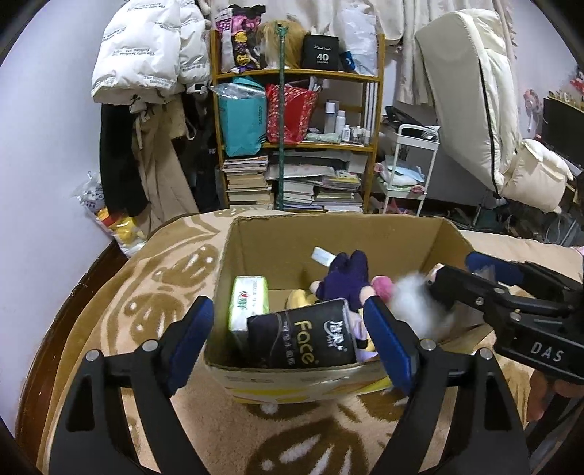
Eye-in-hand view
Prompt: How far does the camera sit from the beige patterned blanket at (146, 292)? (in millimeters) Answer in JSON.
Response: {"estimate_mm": 281}

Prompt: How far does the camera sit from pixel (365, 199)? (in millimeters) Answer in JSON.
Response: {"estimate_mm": 1050}

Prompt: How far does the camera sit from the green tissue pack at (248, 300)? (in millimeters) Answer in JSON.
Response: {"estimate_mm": 170}

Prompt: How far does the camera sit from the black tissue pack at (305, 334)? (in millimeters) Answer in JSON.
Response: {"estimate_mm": 123}

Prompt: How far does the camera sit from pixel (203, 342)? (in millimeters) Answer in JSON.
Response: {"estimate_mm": 88}

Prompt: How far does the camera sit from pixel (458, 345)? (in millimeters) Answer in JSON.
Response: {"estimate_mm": 113}

